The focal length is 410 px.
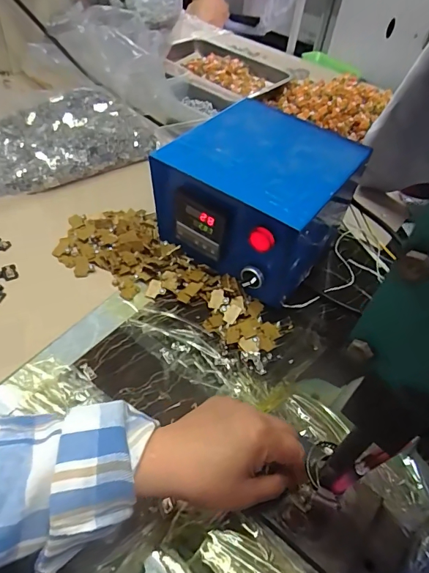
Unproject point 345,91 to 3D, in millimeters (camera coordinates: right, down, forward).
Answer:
(253, -378, 799)

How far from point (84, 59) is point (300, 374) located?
0.801 metres

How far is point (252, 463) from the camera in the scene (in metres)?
0.277

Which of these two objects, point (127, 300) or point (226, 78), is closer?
point (127, 300)

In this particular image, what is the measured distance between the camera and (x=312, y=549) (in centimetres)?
30.1

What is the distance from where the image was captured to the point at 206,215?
1.512 feet

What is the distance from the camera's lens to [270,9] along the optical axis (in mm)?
2034

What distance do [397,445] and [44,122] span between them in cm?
67.4

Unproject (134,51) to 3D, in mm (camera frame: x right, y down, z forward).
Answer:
(-119, -350, 615)

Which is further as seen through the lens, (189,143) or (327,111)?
(327,111)

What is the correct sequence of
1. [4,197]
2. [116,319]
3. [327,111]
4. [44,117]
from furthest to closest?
[327,111] > [44,117] > [4,197] > [116,319]

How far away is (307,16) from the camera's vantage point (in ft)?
8.084

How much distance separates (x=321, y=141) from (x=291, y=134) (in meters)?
0.037

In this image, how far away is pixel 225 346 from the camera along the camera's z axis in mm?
469

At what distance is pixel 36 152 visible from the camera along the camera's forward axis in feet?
2.082

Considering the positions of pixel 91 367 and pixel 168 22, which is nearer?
pixel 91 367

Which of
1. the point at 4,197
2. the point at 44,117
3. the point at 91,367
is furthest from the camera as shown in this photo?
the point at 44,117

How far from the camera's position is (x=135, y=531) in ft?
1.109

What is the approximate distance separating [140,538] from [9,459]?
140 mm

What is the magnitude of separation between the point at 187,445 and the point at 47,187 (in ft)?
1.554

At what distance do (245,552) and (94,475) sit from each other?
0.437 feet

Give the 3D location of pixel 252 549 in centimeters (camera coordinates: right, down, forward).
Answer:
(2.8, 19.5, 30.5)

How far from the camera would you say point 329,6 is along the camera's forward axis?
7.784 feet
